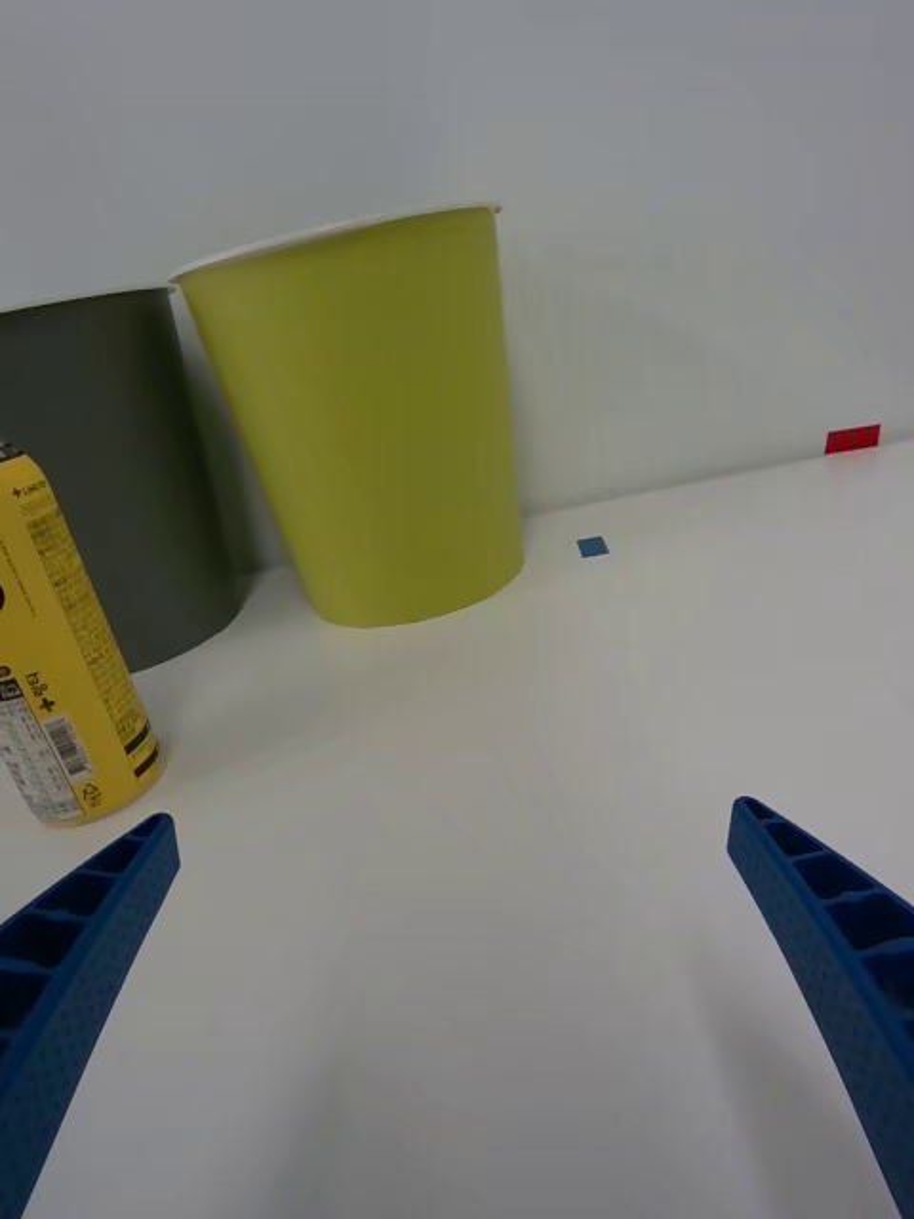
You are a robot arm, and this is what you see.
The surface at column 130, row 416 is 15.7 cm above the table.
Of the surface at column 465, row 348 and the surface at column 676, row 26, the surface at column 465, row 348 is lower.
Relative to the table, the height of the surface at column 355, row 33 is 35.2 cm.
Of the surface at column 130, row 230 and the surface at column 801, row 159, the surface at column 801, row 159 is lower.
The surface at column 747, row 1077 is 0.0 cm above the table.
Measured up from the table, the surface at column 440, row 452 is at 10.3 cm.
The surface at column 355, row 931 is 0.0 cm above the table.
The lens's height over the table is 19.3 cm.
